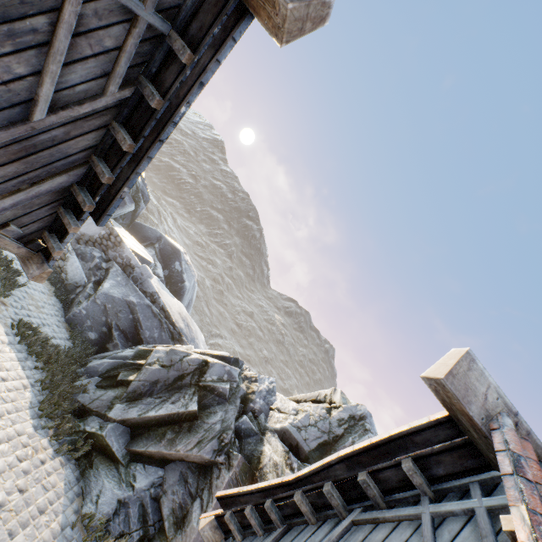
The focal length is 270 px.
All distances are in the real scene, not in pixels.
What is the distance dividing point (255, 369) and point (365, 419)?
46.6 metres

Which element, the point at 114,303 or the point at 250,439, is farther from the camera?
the point at 114,303

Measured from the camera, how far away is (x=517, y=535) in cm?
124

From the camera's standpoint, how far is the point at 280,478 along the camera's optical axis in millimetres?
2955

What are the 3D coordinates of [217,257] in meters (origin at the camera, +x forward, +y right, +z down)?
(76.00, -15.08, -3.68)

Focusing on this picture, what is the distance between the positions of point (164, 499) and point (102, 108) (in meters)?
8.48

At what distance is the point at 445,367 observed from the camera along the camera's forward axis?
202cm

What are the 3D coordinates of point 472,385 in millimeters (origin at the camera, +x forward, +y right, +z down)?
(1961, 1462, 830)

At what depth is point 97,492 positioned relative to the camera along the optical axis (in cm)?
625

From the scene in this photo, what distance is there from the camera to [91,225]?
13.1 m

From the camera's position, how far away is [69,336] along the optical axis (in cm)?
963

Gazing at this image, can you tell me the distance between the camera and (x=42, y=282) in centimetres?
336

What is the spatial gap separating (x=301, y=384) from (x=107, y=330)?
76318 mm

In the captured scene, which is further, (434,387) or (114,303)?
(114,303)

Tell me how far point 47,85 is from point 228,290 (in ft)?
224

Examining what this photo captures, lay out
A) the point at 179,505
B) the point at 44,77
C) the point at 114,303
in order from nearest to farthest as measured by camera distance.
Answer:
the point at 44,77 → the point at 179,505 → the point at 114,303

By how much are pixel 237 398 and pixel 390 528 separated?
744 cm

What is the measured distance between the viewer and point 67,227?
293 centimetres

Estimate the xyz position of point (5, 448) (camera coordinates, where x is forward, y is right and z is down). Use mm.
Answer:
(5129, -5025, 3358)

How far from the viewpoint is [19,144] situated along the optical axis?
2191 mm

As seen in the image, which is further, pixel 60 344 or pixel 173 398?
pixel 60 344

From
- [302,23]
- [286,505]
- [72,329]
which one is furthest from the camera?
[72,329]

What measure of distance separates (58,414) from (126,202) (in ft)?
42.2
